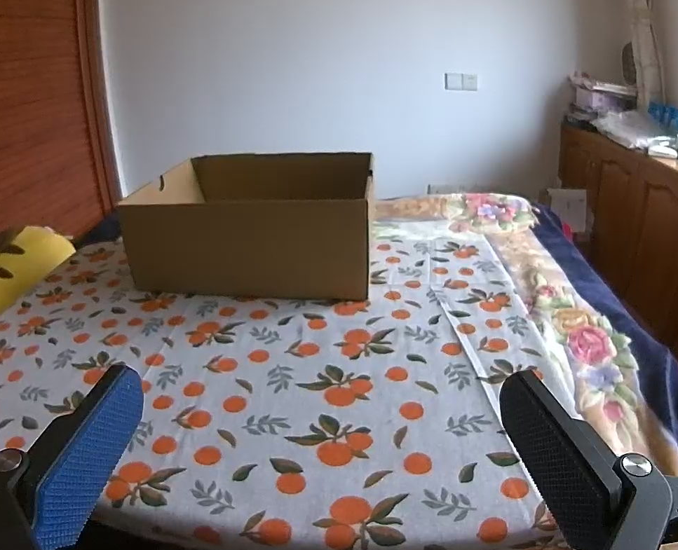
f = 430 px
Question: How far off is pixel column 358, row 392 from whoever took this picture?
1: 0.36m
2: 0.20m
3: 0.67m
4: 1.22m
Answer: 1

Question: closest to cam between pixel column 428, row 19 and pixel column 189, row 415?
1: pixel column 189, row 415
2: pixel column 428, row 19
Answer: 1

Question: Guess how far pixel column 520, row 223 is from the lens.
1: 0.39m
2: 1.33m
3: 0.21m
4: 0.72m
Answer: 2

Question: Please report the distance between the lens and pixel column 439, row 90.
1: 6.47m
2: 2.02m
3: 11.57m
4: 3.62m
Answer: 2

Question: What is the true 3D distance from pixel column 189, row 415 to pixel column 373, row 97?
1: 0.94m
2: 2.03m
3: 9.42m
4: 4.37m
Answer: 2

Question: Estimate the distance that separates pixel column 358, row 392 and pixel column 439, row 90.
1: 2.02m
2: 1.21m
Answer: 1

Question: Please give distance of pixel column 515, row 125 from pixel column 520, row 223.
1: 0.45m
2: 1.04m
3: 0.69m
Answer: 2

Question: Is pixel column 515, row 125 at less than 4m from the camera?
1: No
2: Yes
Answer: 2

